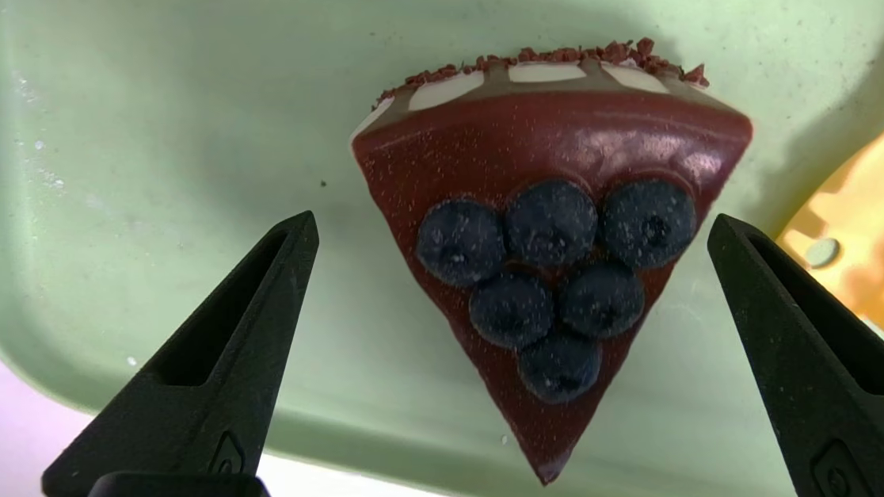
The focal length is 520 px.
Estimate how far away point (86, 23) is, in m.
0.125
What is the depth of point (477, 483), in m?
0.168
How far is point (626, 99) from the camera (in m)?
0.086
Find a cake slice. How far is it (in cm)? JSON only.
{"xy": [550, 243], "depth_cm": 8.7}
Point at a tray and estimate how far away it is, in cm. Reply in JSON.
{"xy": [154, 123], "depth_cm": 13.3}
